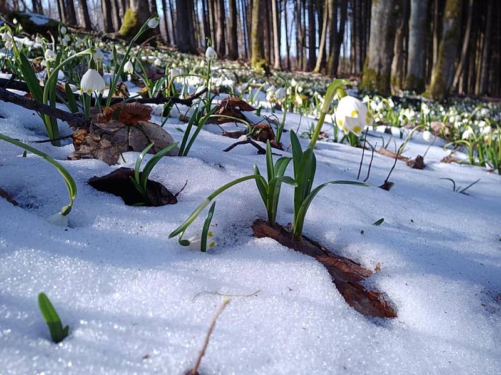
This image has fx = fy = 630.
A straight line from the small green sprout at 147,169 to the narrow green leaf at 52,319 would be 0.177 m long.
By my estimate, the small green sprout at 147,169 is 0.504 m from the camera.
Relative to the camera, the narrow green leaf at 52,319 sits at a depth of 0.353 m.
The true length of the narrow green leaf at 52,319, not its pixel size, is 0.029 m.
